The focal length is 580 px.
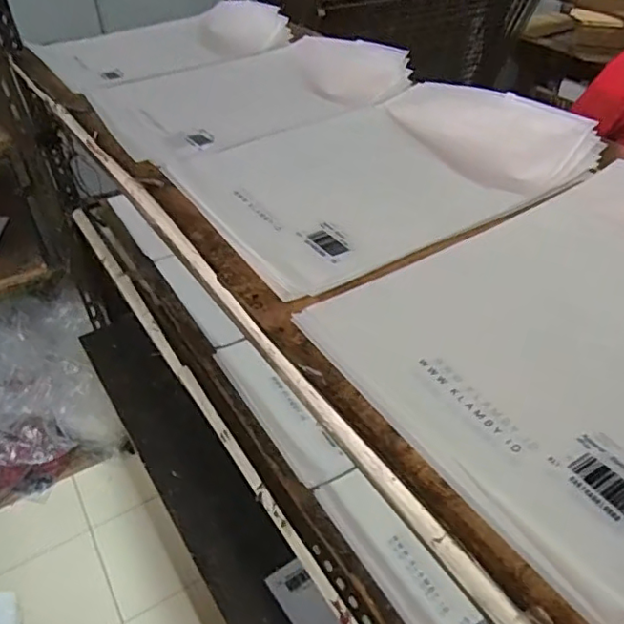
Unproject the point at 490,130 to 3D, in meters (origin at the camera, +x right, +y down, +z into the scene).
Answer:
(0.209, -0.212, 0.683)

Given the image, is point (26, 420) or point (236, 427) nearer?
point (236, 427)

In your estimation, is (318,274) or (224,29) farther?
(224,29)

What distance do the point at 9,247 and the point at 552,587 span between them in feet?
5.00

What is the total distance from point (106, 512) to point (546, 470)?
5.021ft

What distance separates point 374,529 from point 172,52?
2.784 ft

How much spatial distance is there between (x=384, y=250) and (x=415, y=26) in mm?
1527

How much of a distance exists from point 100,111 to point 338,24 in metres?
1.07

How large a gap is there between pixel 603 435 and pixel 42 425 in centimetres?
163.8

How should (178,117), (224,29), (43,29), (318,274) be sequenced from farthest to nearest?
(43,29) → (224,29) → (178,117) → (318,274)

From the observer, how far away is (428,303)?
1.632 feet

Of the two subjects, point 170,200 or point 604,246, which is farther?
point 170,200

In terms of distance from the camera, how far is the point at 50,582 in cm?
150.6

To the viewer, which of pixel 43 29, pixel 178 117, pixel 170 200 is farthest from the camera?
pixel 43 29

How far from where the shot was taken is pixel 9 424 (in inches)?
65.54

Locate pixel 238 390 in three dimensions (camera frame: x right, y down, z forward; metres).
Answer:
(-0.110, 0.117, 0.869)

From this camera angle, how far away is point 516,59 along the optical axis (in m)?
2.27

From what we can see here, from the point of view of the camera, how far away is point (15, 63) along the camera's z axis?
3.426 feet

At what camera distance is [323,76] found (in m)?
0.86

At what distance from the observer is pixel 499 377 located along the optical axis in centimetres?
43.1

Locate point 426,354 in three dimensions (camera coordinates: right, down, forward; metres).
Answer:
(0.089, 0.033, 0.453)

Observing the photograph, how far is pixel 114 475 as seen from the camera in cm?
170.0

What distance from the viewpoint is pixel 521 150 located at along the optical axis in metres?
0.65
